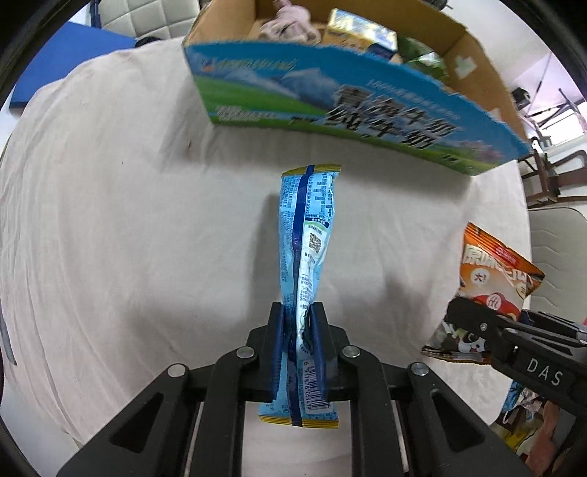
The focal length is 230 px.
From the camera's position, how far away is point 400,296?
22.2 centimetres

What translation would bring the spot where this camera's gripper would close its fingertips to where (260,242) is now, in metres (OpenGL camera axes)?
(-0.032, 0.042, -0.078)

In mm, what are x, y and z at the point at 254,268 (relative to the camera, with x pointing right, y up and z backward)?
(-37, -17, -206)

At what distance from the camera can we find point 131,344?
0.184 metres

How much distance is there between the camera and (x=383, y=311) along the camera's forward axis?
0.716ft

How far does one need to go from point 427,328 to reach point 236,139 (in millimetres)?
306

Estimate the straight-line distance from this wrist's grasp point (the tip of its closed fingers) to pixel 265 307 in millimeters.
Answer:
81

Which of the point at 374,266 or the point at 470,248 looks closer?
the point at 470,248

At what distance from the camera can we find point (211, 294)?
7.87 inches

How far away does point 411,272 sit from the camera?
0.740 feet

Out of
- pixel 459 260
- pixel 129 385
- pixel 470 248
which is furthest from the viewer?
pixel 459 260

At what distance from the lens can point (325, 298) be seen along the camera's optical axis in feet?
0.695

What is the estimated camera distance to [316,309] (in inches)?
4.28

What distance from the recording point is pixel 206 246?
0.665 feet

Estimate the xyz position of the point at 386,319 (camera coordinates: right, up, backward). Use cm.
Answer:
(9.7, -7.4, -21.8)

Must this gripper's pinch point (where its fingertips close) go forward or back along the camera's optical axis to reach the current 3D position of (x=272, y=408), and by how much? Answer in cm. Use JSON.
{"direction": "back", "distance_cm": 3.7}

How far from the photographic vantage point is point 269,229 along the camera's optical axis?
0.211m

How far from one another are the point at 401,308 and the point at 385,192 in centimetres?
12.9

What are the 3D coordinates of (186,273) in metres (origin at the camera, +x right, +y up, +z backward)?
(-0.104, -0.023, -0.199)

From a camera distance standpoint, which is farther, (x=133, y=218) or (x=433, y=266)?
(x=433, y=266)

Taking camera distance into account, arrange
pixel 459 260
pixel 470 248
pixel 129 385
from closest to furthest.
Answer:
pixel 470 248 < pixel 129 385 < pixel 459 260

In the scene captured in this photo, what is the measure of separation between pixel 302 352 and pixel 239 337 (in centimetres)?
12.1

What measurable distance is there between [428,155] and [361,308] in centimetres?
20.5

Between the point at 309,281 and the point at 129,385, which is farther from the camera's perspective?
the point at 129,385

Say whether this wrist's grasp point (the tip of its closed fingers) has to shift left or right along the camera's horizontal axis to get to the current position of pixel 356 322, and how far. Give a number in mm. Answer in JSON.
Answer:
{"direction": "right", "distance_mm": 62}

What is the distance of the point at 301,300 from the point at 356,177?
0.550 ft

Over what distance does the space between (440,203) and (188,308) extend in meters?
0.312
